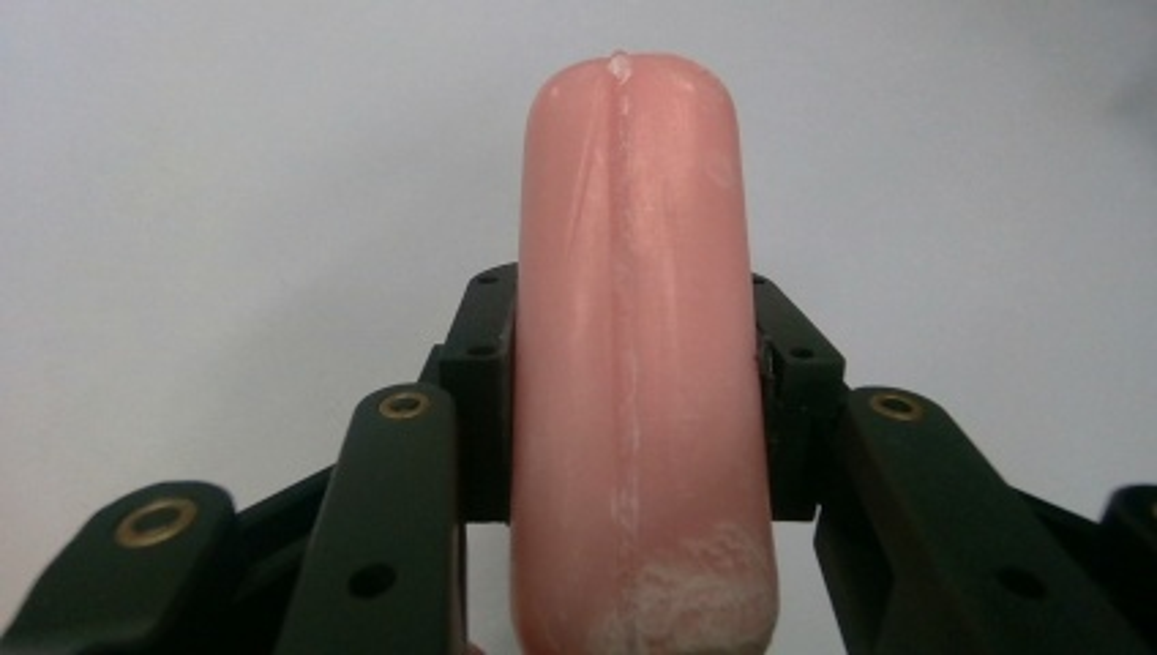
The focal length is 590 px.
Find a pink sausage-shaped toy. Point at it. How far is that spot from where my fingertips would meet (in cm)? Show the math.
Where the fingertips would meet: at (604, 302), depth ≈ 10.8 cm
Pink sausage-shaped toy: at (639, 514), depth ≈ 6.8 cm
Forward = object depth - fingertip depth = 6.8 - 10.8 = -4.0 cm
Right of the fingertips ≈ 0.2 cm
Down from the fingertips ≈ 2.6 cm
Total distance = √(forward² + right² + down²) = √((-4.0)² + 0.2² + 2.6²) = 4.8 cm
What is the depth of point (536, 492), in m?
0.075
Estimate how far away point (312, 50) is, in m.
0.228
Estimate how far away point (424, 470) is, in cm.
6.5
